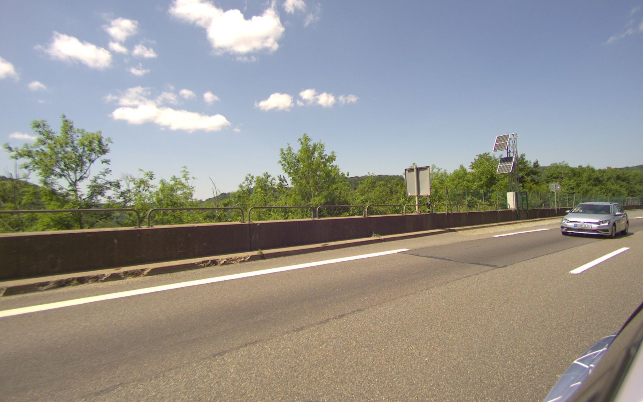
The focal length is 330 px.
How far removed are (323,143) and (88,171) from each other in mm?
13258

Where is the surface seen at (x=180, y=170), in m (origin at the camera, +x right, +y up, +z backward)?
(-5.91, 1.10, -14.37)

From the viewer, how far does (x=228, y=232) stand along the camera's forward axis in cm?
825

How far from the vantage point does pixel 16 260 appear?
562 cm

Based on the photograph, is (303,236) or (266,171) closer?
(303,236)

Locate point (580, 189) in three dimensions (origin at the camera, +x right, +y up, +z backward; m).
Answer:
(40.56, 1.17, -51.12)

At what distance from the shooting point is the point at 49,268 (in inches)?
231

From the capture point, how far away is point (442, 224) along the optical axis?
15.6m

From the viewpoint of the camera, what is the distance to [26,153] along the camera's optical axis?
50.4ft

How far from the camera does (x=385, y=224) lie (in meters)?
12.7

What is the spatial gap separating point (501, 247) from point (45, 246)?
11.5 meters

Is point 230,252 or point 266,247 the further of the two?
point 266,247

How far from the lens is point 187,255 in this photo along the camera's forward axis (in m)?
7.55

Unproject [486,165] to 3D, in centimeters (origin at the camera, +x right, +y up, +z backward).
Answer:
(1710, 309, -3353)

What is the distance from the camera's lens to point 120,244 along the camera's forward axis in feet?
21.9

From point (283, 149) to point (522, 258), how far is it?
12474mm

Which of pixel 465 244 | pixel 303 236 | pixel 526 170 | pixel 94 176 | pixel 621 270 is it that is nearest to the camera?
pixel 621 270

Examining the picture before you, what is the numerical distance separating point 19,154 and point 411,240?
1756 centimetres

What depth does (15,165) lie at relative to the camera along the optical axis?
13430 millimetres

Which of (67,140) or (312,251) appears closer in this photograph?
(312,251)

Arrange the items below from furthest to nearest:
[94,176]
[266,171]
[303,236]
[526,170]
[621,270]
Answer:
[526,170] → [266,171] → [94,176] → [303,236] → [621,270]

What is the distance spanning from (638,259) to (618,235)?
268 inches

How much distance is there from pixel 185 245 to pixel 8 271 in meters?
2.93
